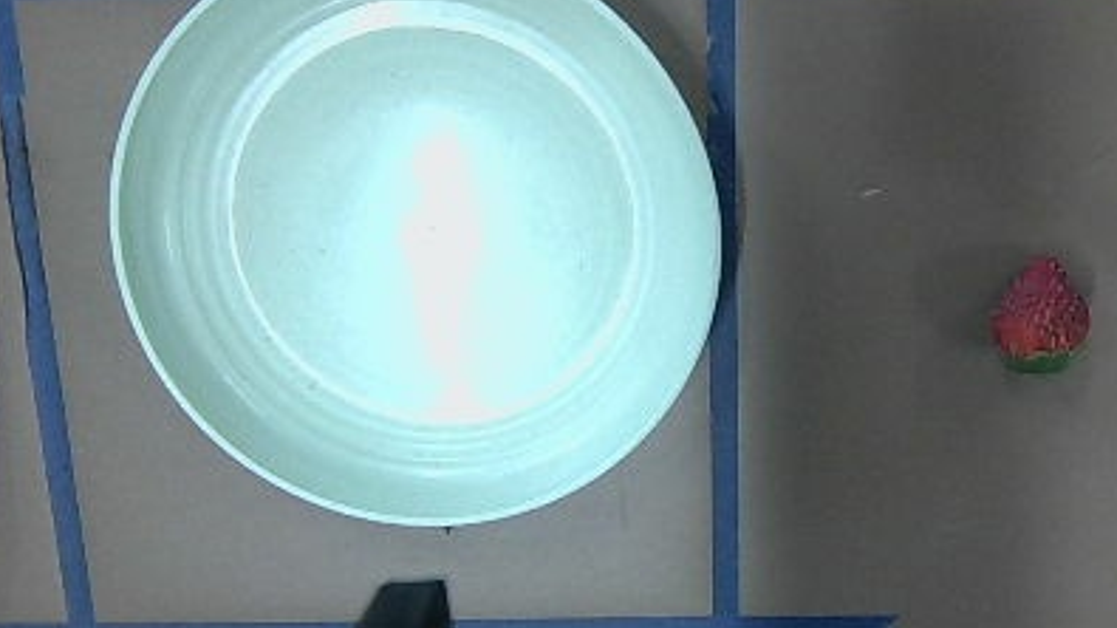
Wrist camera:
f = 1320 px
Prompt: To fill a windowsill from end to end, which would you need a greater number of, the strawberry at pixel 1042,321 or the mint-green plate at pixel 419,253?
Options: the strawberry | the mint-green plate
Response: the strawberry

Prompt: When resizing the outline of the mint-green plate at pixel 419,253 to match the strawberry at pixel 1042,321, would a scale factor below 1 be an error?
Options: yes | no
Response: no

